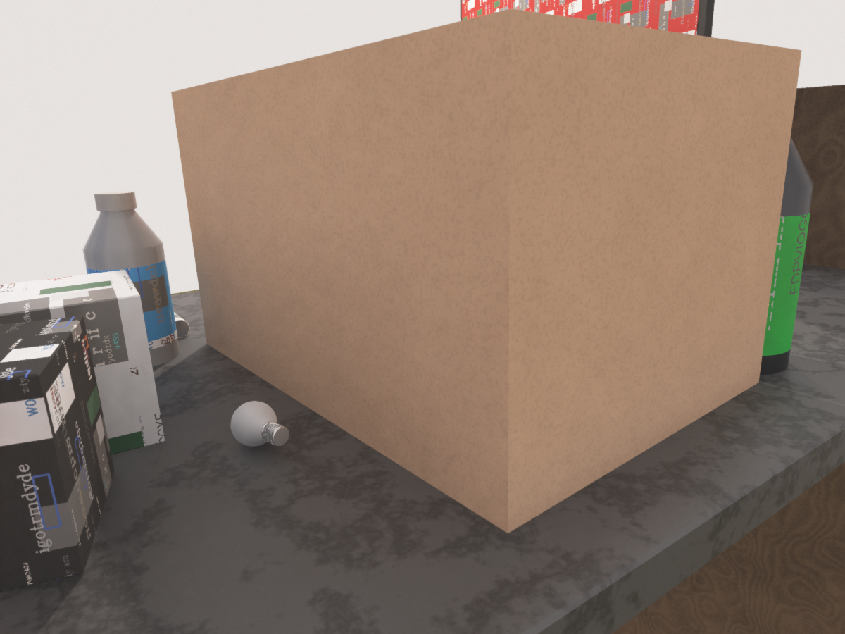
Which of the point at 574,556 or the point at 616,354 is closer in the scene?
the point at 574,556

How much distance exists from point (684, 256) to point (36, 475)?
327 millimetres

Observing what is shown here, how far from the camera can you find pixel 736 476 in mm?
321

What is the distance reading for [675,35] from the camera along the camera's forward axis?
0.288 meters

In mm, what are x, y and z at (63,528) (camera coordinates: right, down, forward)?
(-151, 89, 257)

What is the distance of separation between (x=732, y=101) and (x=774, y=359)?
0.683 ft

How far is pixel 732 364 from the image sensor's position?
0.403 metres

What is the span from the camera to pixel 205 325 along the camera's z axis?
22.03 inches

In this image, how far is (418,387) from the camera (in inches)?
12.37

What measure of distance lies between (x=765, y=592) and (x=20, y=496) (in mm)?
1036

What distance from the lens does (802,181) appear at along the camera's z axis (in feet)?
1.365

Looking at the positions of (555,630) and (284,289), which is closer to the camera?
(555,630)

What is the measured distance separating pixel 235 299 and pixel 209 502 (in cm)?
20.9

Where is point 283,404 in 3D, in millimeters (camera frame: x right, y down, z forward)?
(-98, 62, 429)

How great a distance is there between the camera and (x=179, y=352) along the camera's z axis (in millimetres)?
542

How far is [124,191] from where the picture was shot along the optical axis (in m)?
0.502

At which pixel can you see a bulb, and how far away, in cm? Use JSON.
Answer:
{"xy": [258, 425], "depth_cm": 35.7}

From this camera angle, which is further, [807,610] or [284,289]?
[807,610]
